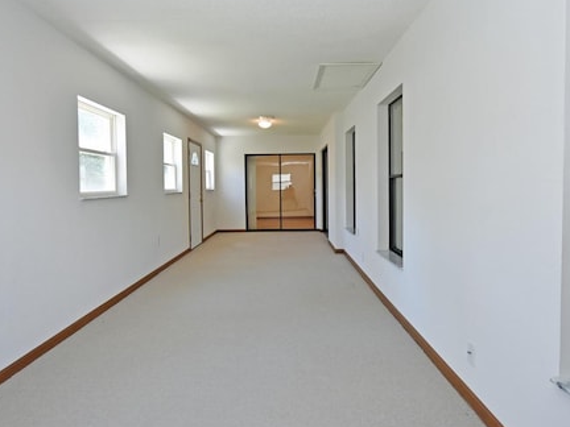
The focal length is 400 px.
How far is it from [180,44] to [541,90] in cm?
281

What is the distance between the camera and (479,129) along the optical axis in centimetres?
201

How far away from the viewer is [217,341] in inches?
122

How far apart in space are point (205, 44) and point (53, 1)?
1.14 metres

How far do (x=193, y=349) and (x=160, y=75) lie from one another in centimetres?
296

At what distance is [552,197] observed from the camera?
4.76 feet

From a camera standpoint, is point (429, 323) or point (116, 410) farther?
point (429, 323)

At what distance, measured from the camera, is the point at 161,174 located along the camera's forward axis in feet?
18.6

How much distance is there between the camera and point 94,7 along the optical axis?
8.71ft

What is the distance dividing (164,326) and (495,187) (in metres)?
2.79

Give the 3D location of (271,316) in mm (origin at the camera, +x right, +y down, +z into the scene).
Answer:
(-125, 936, 3687)

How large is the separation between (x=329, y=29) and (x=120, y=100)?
2417 millimetres

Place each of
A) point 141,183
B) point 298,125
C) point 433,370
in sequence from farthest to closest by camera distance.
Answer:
point 298,125
point 141,183
point 433,370

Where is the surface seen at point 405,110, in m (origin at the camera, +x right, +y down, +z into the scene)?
(0.98, -0.84, 3.22)

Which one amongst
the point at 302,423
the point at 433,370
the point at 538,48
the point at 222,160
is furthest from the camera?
the point at 222,160

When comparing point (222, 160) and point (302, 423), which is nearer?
point (302, 423)

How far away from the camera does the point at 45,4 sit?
2632 mm

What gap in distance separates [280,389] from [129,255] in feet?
9.32

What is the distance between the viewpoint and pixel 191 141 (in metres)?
7.46

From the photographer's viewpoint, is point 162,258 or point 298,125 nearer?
point 162,258

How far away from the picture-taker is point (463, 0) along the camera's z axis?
214 centimetres

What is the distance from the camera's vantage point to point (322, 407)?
216 centimetres

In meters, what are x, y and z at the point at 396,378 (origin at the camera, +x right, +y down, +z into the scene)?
(0.68, 1.01, 2.49)
